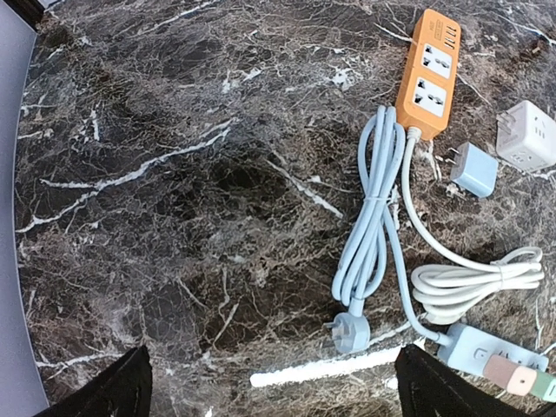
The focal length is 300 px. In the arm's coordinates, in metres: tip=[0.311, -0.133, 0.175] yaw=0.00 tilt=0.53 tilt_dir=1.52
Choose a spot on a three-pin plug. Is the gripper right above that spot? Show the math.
Three-pin plug: pixel (349, 334)
Going straight down, the gripper lands at: (271, 292)
Gap right in the picture ≈ 0.063 m
Gap up in the picture ≈ -0.034 m
Picture right, in the arm's axes = (cos(yaw), sin(yaw)) = (cos(0.00), sin(0.00)) = (1.000, 0.000)
Picture up, in the arm's axes = (-sin(yaw), cos(yaw)) = (0.000, 1.000)
Move = gap right * picture right + gap up * picture up = 0.063 * (1.000, 0.000) + (-0.034) * (0.000, 1.000) = (0.063, -0.034) m
New position = tip + move = (0.311, -0.133) + (0.063, -0.034) = (0.374, -0.167) m
Length of the move = sqrt(0.063^2 + (-0.034)^2) = 0.072 m
Lined up (within 0.02 m)? 0.072 >= 0.02, so no
